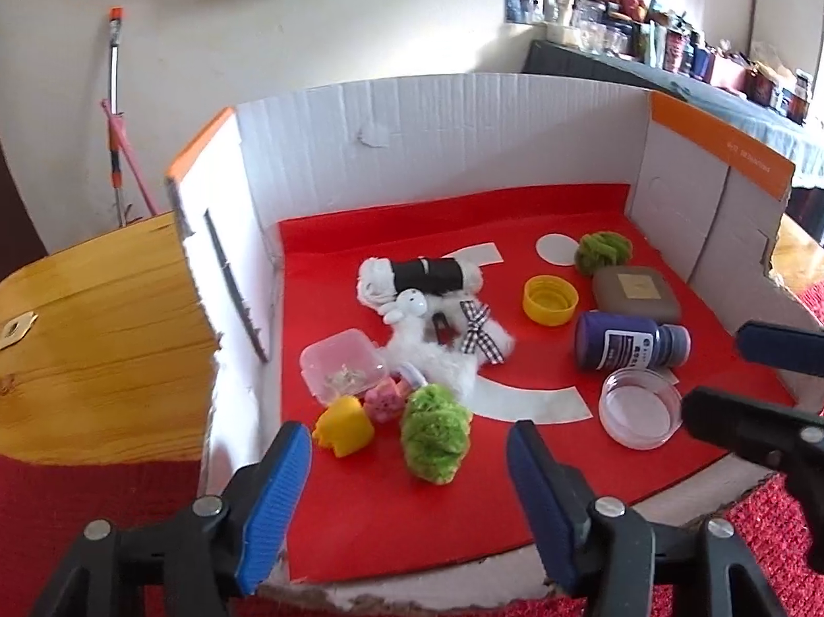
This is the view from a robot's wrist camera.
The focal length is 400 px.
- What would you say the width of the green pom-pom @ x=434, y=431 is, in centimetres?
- Around 2.5 centimeters.
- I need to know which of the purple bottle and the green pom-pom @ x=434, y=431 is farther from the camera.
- The purple bottle.
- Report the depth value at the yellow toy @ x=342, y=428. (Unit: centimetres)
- Around 15.0 centimeters.
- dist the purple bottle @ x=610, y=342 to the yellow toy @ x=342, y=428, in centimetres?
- Around 12.2 centimeters.
